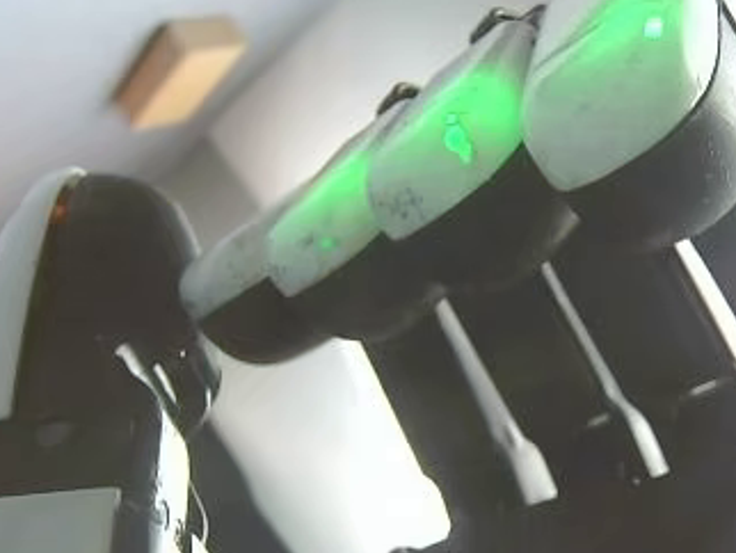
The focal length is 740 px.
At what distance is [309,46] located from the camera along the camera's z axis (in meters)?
0.36

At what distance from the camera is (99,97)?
13.10 inches

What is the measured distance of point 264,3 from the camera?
321 millimetres

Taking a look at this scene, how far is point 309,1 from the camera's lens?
13.24 inches

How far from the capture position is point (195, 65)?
326 millimetres

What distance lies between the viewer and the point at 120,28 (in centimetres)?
29.1

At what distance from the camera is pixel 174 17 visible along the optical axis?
29.8 cm

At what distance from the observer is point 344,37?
0.35 meters
